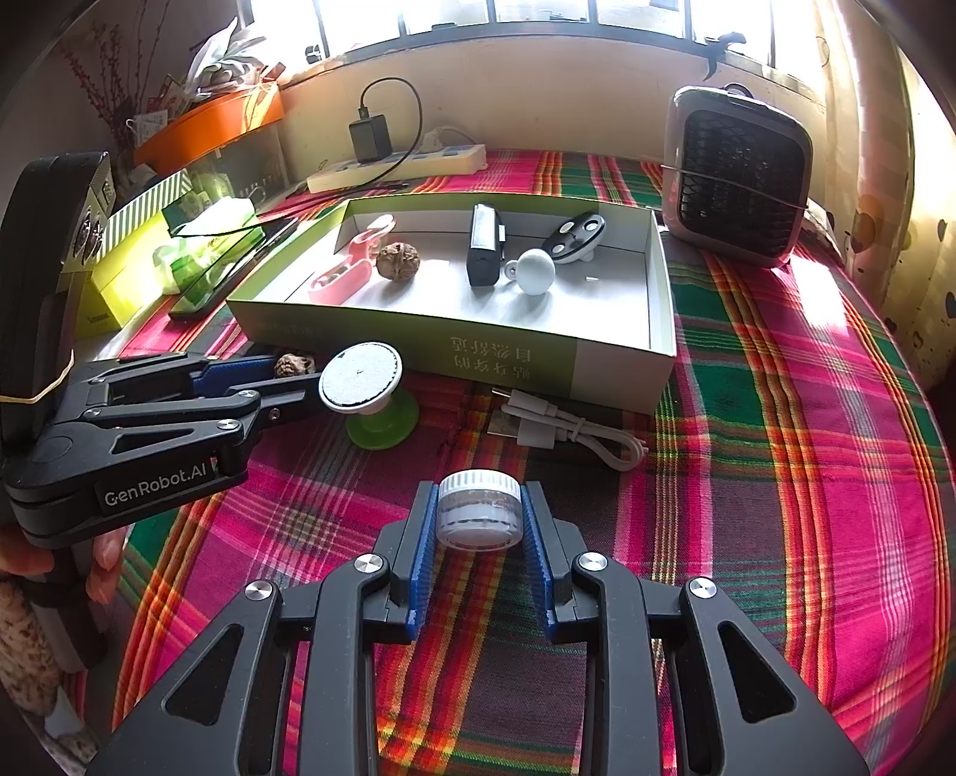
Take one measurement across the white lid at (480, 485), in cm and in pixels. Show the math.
True size ~ 2.5 cm
Edge pixels: (440, 484), (519, 486)
Size in pixels = sqrt((519 - 440)**2 + (486 - 484)**2) = 79 px
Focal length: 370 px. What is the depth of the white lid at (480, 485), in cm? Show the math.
Depth = focal length * true size / size in pixels = 370 * 2.5 / 79 = 11.7 cm
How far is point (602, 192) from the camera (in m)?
0.320
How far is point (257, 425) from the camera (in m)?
0.110
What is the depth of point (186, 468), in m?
0.074
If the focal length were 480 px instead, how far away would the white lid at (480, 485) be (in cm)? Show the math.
Depth = focal length * true size / size in pixels = 480 * 2.5 / 79 = 15.2 cm
